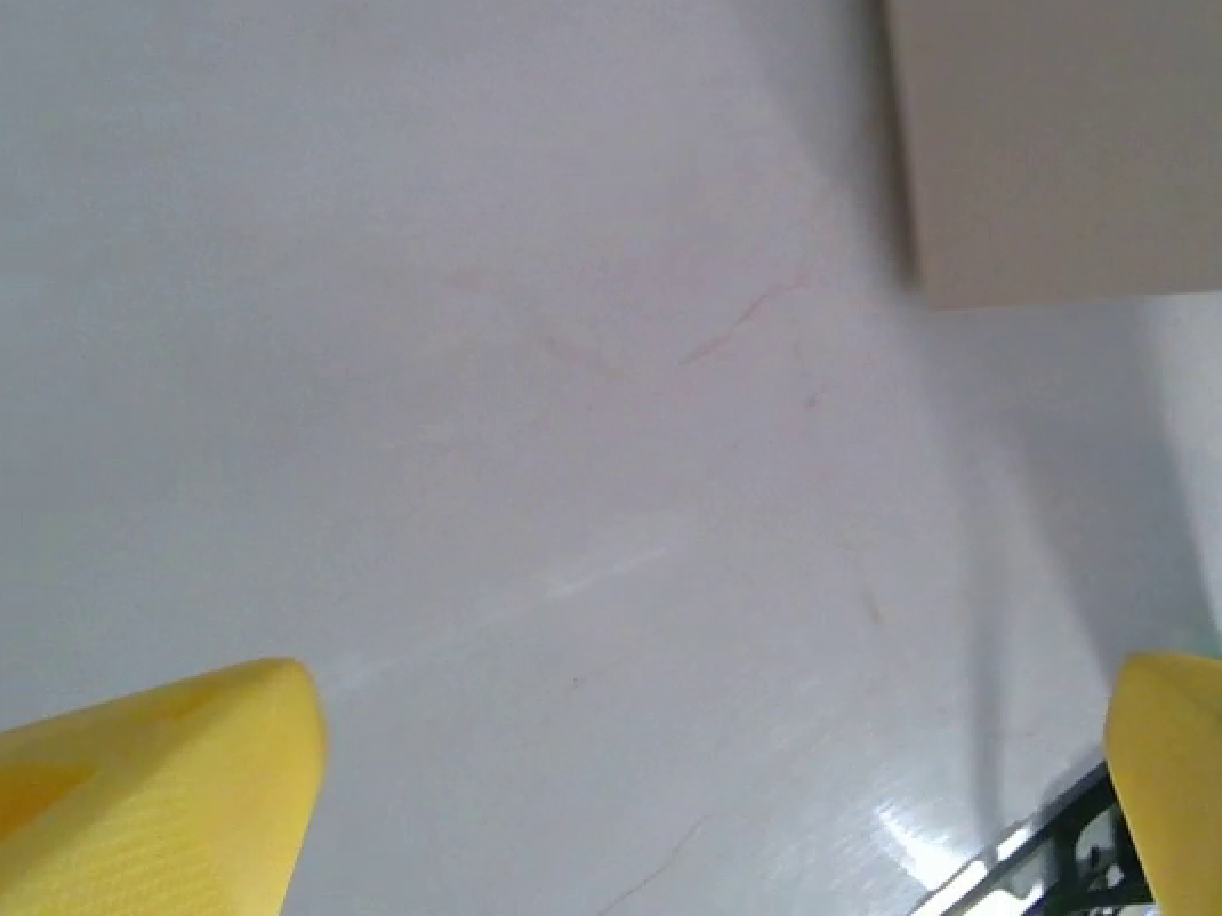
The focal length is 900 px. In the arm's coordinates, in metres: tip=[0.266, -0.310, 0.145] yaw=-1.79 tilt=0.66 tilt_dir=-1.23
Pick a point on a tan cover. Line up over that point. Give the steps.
Tan cover: pixel (1154, 49)
Where the gripper would land: (401, 472)
Error right in the image ≈ 0.155 m
Error up in the image ≈ 0.093 m
Image right, in the arm's axes = (cos(yaw), sin(yaw)) = (cos(-1.79), sin(-1.79)) = (-0.217, -0.976)
Image up, in the arm's axes = (-sin(yaw), cos(yaw)) = (0.976, -0.217)
Move = error right * image right + error up * image up = 0.155 * (-0.217, -0.976) + 0.093 * (0.976, -0.217) = (0.057, -0.171) m
Target = tip + move = (0.266, -0.310) + (0.057, -0.171) = (0.323, -0.481) m
Distance to move = sqrt(0.057^2 + (-0.171)^2) = 0.180 m
Already lined up (within 0.02 m)? 0.180 >= 0.02, so no
